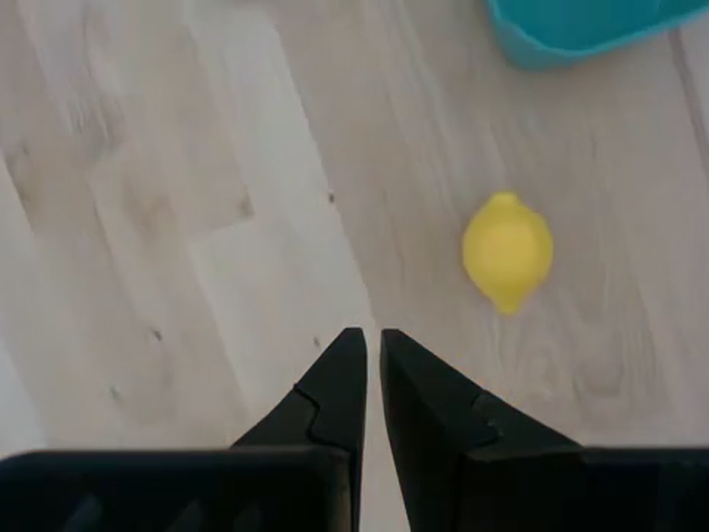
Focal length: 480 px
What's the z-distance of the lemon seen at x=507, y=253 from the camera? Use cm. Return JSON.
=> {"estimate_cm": 22.7}
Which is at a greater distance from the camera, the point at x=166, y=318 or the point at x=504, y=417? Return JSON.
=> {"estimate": "point at x=166, y=318"}
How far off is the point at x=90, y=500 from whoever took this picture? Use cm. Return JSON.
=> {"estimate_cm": 3.5}
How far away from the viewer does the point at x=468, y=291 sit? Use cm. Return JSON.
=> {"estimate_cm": 27.0}
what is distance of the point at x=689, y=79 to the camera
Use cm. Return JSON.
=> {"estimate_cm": 24.8}
